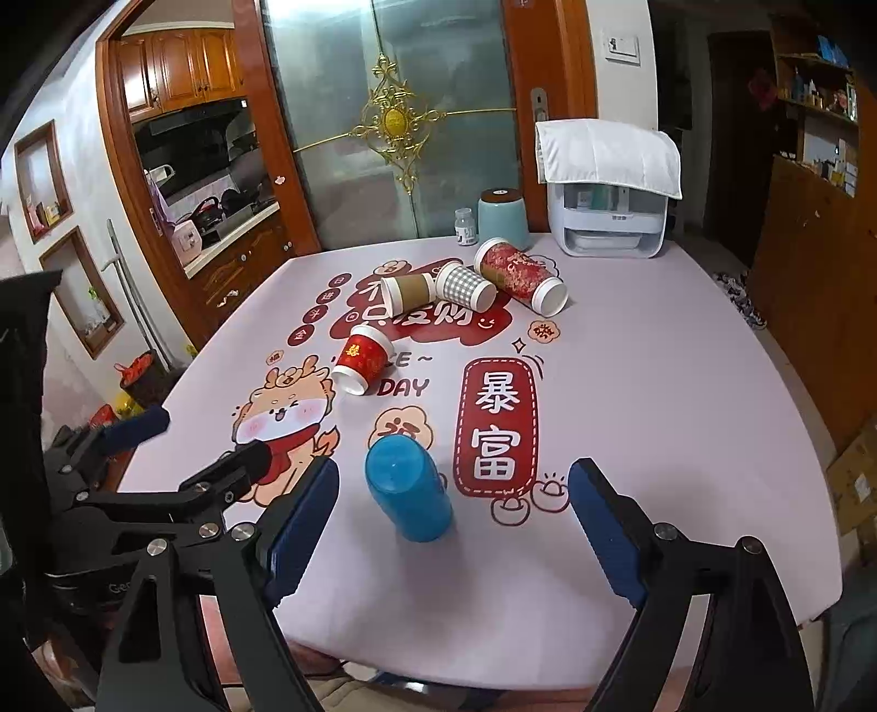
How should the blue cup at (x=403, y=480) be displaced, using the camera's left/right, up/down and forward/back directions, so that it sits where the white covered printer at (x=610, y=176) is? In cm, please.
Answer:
right by 33.7 cm; up by 46.2 cm; forward by 25.7 cm
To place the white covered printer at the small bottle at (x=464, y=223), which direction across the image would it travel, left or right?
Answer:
left
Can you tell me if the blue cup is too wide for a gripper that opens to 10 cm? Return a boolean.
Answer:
false
